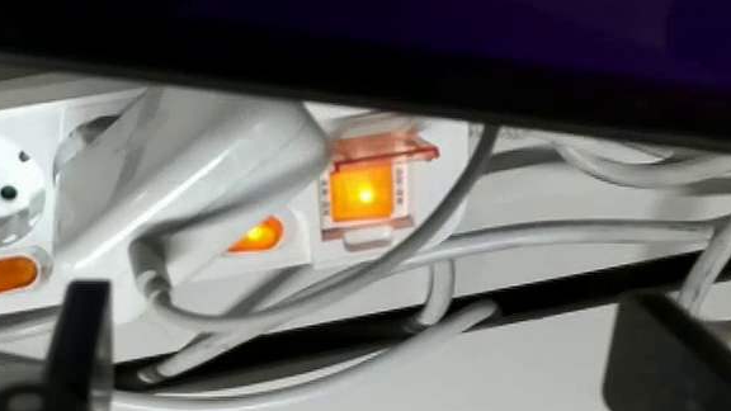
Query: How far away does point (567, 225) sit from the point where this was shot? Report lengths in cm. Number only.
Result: 37
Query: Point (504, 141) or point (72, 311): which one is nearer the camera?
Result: point (72, 311)
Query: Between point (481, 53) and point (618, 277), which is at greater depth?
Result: point (618, 277)
